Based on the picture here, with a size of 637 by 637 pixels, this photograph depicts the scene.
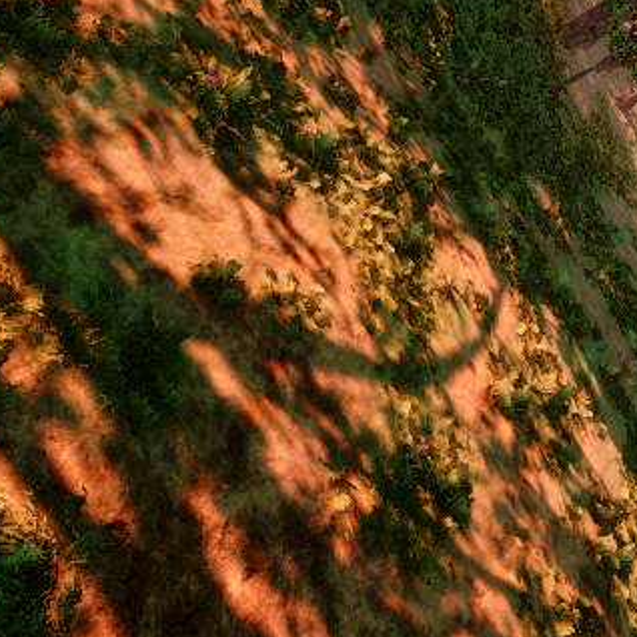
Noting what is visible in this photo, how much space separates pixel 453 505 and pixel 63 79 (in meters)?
5.60

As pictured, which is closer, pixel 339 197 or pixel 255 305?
pixel 255 305

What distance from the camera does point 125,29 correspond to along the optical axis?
6462mm

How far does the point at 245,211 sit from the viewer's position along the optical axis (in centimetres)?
662

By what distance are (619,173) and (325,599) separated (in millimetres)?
26220

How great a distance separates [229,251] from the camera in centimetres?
618

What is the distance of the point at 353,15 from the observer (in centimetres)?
1166

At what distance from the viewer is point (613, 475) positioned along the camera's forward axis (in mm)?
10967

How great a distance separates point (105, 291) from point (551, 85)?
72.1ft

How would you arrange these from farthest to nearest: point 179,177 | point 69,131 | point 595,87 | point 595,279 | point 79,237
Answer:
point 595,87
point 595,279
point 179,177
point 69,131
point 79,237

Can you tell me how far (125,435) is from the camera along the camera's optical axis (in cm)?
461

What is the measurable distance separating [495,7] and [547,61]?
214 inches

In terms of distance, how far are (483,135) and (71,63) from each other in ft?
37.3

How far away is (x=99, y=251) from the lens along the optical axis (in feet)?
16.6

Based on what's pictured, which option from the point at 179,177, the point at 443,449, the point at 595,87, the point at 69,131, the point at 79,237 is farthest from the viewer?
the point at 595,87

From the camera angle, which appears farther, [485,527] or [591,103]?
[591,103]

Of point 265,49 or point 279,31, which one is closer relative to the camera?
point 265,49

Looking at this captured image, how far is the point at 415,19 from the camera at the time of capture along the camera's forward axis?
13875 millimetres

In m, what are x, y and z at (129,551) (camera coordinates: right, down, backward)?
(-1.16, 1.42, -4.32)

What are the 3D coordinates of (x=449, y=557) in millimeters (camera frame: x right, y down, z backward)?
(1301, 2273, -6520)

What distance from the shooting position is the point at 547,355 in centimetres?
1096

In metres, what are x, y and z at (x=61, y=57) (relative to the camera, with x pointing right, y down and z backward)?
(-2.29, -2.36, -5.63)

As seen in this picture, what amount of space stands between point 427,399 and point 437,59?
10043 millimetres
